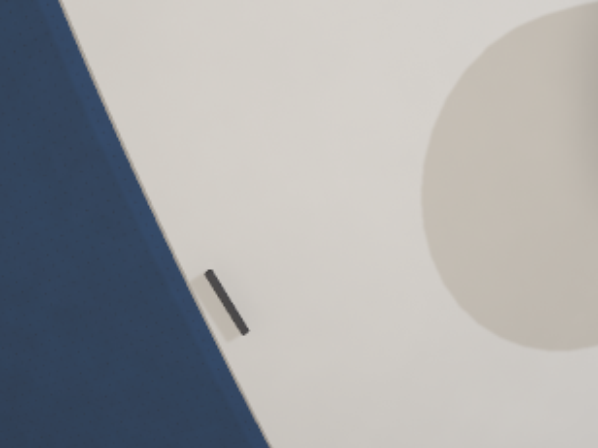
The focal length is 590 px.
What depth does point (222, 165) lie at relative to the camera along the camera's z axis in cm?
23.8

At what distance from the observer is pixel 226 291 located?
10.00 inches

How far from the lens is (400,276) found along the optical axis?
254 mm

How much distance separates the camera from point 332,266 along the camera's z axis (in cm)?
25.2

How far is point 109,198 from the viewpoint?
903mm

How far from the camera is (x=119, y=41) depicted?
8.71 inches

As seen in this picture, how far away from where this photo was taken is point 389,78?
0.229m

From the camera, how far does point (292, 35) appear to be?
8.78 inches

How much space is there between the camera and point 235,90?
0.751ft
